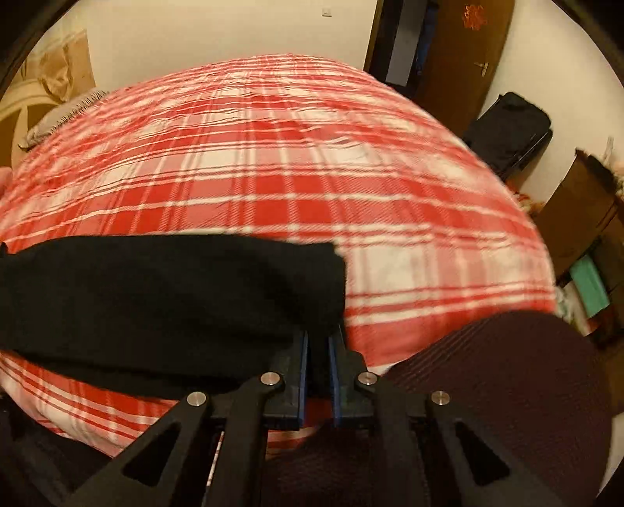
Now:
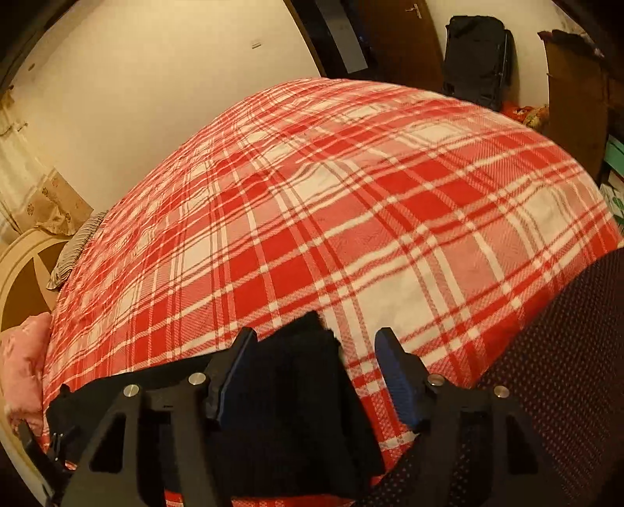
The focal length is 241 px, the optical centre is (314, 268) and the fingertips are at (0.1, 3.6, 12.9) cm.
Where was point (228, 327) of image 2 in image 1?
[241, 229]
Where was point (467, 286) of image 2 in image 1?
[443, 278]
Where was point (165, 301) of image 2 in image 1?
[169, 186]
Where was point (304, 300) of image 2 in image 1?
[322, 233]
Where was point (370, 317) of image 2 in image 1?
[371, 267]
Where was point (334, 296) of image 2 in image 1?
[348, 241]
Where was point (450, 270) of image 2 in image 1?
[435, 262]
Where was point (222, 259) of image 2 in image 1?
[246, 172]
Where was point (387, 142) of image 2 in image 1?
[414, 157]
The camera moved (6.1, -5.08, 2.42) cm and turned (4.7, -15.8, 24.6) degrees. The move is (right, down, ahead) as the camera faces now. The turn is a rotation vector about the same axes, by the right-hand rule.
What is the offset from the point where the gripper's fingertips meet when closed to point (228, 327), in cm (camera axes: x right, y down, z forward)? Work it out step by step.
In image 1: (241, 229)
Lens distortion: small
Without the rotation = (241, 229) rotated by (-4.7, 15.8, -24.6) degrees = (303, 268)
Parallax in x = 303 − 228 = 75 px
Pixels from centre = 303 − 314 = -11 px
Depth = (focal length × move right − pixels from centre × move ahead) / parallax = (241 × 6.1 − (-11) × 2.42) / 75 = (1470.1 − (-26.62)) / 75 = 1496.72 / 75 = 20.0 cm
Right of the camera ≈ -7.6 cm
Down from the camera ≈ 5.3 cm
Offset = (right, down, depth) − fingertips = (-7.6, 5.3, 20.0) − (0.1, 3.6, 12.9) = (-7.7, 1.7, 7.1) cm
Would the fingertips close on that exact spot? no
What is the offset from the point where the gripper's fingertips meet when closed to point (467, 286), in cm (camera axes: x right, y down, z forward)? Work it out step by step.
In image 1: (443, 278)
Lens distortion: large, but it mostly cancels out here
Without the rotation = (443, 278) rotated by (-4.7, 15.8, -24.6) degrees = (538, 219)
Parallax in x = 538 − 467 = 71 px
Pixels from centre = 538 − 314 = 224 px
Depth = (focal length × move right − pixels from centre × move ahead) / parallax = (241 × 6.1 − 224 × 2.42) / 71 = (1470.1 − 542.08) / 71 = 928.02 / 71 = 13.1 cm
Right of the camera ≈ 9.8 cm
Down from the camera ≈ 1.1 cm
Offset = (right, down, depth) − fingertips = (9.8, 1.1, 13.1) − (0.1, 3.6, 12.9) = (9.7, -2.5, 0.2) cm
Would the fingertips close on that exact spot? no
